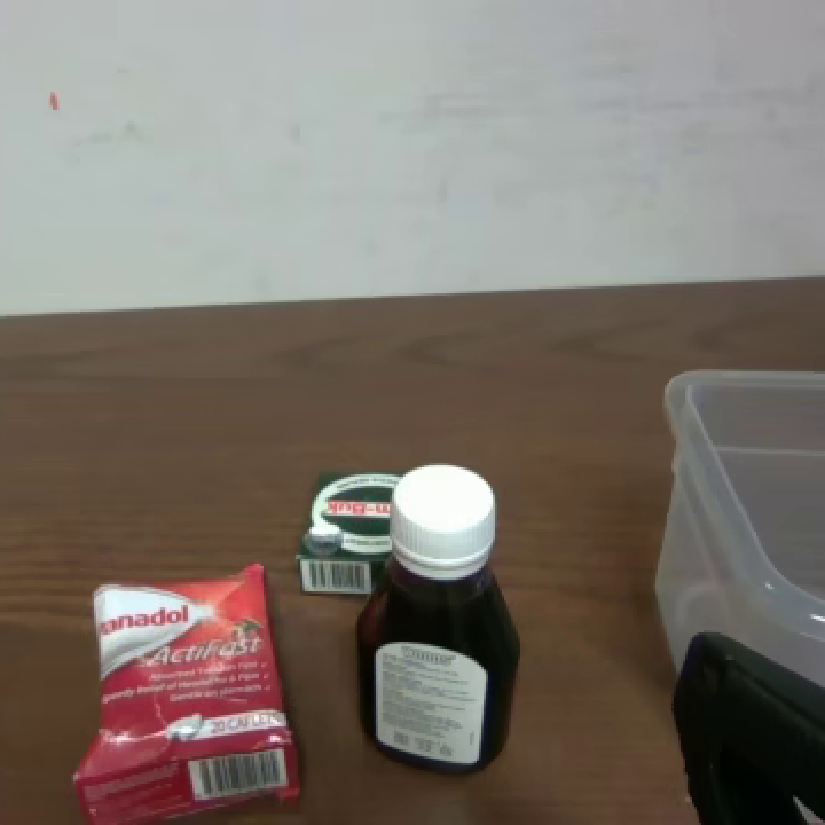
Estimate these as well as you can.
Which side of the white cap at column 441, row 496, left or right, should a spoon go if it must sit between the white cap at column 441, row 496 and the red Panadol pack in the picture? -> Left.
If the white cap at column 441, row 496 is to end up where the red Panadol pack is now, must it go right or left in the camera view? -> Left.
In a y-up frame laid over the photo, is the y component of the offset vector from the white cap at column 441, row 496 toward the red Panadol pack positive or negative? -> Negative.
